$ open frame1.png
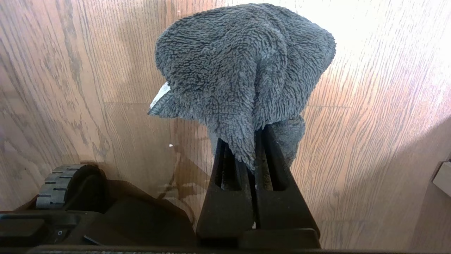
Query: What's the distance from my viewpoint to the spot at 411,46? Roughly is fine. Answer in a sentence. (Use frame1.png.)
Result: Measured from the camera, the spot at 411,46 is 449 millimeters away.
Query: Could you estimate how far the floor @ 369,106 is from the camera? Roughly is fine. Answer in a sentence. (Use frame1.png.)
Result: The picture puts the floor @ 369,106 at a depth of 504 millimeters.
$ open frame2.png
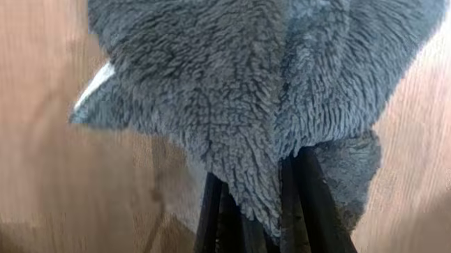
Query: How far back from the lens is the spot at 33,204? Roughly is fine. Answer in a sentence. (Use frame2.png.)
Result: Along the camera's viewing axis, the spot at 33,204 is 530 millimeters out.
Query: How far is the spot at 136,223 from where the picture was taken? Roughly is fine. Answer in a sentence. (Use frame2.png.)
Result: Seen from the camera, the spot at 136,223 lies at a depth of 540 millimeters.
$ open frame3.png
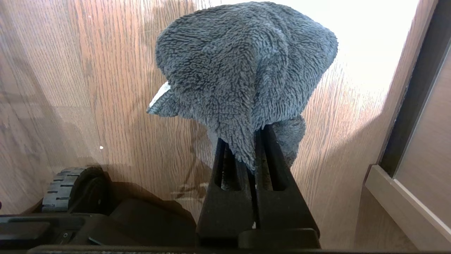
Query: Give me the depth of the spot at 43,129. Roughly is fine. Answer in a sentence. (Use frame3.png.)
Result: Along the camera's viewing axis, the spot at 43,129 is 511 millimeters out.
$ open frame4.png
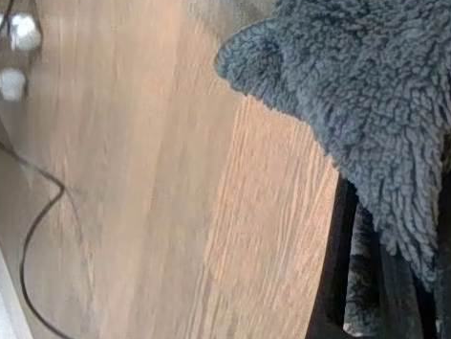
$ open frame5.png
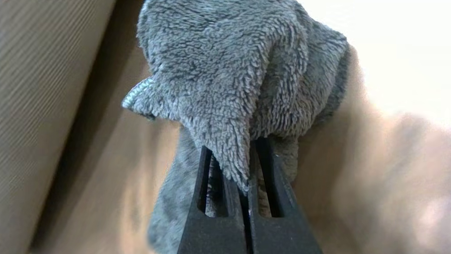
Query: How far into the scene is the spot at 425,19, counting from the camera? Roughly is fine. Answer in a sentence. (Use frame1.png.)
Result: Along the camera's viewing axis, the spot at 425,19 is 429 millimeters out.
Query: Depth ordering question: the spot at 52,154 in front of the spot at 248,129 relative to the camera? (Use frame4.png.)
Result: no
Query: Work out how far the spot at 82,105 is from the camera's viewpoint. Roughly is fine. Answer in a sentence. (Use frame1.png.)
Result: From where the picture was taken, the spot at 82,105 is about 477 millimeters away.
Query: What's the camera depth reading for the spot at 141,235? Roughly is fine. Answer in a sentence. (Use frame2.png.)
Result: By my estimate, the spot at 141,235 is 546 millimeters from the camera.
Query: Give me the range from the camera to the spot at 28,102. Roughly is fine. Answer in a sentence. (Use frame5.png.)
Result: The range from the camera to the spot at 28,102 is 214 millimeters.
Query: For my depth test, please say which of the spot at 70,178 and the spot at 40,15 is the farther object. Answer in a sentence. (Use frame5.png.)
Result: In terms of distance to the camera, between the spot at 70,178 and the spot at 40,15 the larger belongs to the spot at 70,178.
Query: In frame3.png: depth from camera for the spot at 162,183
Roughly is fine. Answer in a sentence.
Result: Measured from the camera, the spot at 162,183 is 572 millimeters away.
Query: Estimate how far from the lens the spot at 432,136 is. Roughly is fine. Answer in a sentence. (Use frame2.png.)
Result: The camera is separated from the spot at 432,136 by 517 millimeters.
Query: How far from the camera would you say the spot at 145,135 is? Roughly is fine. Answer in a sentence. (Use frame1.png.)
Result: In camera coordinates, the spot at 145,135 has a depth of 509 millimeters.
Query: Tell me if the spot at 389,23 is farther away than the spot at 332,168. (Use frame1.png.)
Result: no
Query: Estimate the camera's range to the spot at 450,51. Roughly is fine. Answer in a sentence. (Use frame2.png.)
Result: The z-distance from the camera to the spot at 450,51 is 478 millimeters.
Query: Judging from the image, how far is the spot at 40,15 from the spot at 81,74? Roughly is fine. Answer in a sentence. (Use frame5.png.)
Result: From the spot at 40,15 to the spot at 81,74 it is 55 millimeters.
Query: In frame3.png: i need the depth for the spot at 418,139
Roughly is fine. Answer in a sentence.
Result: The range from the camera to the spot at 418,139 is 500 millimeters.
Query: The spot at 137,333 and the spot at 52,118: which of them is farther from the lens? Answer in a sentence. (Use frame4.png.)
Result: Of the two, the spot at 137,333 and the spot at 52,118, the farther is the spot at 52,118.
